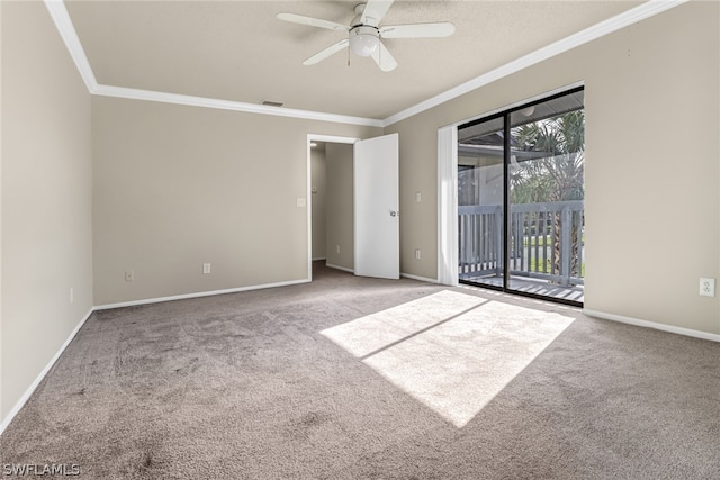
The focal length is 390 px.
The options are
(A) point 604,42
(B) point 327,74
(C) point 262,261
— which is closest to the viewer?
(A) point 604,42

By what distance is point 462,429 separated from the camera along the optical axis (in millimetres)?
1655

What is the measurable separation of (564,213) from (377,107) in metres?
2.72

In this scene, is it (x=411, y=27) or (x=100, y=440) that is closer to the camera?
(x=100, y=440)

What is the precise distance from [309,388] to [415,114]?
4323 mm

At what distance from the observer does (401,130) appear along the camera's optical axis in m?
5.75

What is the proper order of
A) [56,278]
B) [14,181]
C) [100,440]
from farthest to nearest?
[56,278] → [14,181] → [100,440]

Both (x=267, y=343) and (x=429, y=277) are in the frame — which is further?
(x=429, y=277)

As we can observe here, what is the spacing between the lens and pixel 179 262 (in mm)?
4633

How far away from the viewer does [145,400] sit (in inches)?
77.6

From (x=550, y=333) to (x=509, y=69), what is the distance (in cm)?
263

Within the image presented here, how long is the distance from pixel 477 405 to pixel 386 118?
4.87 meters

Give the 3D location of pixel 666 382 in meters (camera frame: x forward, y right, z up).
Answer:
(2.07, 1.61, -0.75)

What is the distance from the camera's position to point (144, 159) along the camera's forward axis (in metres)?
4.40

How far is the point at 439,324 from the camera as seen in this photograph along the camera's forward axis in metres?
3.27

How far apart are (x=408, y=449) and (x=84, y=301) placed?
138 inches

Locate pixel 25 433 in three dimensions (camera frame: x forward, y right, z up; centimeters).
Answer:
(167, -141, -82)

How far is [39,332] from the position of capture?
2.28 m

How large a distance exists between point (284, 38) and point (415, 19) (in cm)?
107

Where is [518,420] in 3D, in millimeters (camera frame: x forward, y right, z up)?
(1715, 686, -786)

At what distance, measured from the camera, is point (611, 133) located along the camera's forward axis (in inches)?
126

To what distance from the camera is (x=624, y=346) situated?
263 cm

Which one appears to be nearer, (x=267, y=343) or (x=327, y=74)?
(x=267, y=343)
